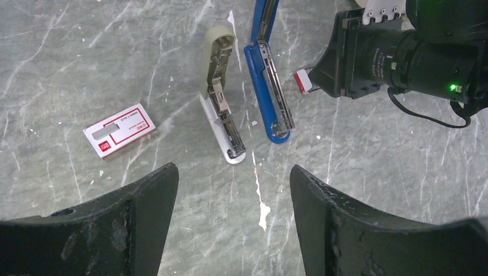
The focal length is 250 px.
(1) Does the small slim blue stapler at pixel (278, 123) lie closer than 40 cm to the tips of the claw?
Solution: yes
